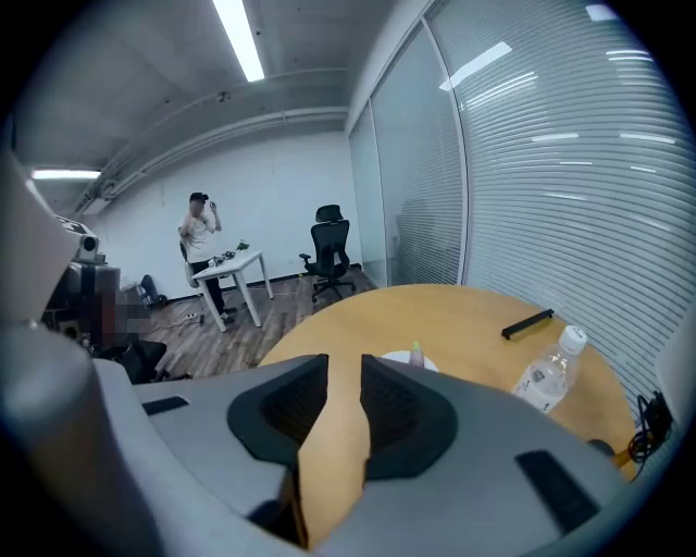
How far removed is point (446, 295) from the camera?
625 mm

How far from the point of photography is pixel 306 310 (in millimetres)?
2038

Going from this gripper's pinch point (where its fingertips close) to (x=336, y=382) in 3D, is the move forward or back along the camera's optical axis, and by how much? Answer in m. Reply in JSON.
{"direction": "forward", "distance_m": 0.229}

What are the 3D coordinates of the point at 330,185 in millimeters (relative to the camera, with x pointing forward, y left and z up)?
(2629, 289, 1574)

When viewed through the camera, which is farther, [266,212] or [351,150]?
[266,212]

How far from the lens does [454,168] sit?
71.8 centimetres

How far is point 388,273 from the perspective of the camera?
1.956 metres

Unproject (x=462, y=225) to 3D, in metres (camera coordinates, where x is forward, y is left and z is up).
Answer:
(0.770, -0.634, 0.276)

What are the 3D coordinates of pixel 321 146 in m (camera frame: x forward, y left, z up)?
(2.392, 0.439, 2.248)

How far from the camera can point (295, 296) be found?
243.4 centimetres

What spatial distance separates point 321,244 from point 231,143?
2745mm

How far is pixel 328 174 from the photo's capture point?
8.420ft

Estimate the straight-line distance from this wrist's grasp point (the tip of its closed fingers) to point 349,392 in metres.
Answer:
0.283

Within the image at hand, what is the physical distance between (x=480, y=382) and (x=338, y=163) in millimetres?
3168

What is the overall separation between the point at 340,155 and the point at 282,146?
1.047 m

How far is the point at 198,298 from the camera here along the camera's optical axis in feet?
8.764

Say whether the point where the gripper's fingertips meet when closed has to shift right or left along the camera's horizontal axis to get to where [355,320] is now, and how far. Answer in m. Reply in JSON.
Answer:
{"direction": "right", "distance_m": 0.036}

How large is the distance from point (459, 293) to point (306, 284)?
97.54 inches

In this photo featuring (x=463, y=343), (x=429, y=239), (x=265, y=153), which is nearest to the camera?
(x=463, y=343)

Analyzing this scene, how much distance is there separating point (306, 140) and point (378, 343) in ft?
10.706

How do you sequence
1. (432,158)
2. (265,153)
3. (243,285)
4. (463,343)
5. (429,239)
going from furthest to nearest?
(265,153)
(243,285)
(429,239)
(432,158)
(463,343)

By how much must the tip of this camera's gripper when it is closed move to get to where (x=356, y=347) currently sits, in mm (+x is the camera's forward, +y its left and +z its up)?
(327, -33, -145)

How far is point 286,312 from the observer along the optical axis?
79.94 inches

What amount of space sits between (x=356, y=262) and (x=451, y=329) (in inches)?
107.67

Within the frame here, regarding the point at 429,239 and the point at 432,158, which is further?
the point at 429,239

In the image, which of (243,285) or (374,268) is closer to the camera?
(243,285)

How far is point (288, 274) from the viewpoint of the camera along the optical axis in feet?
10.036
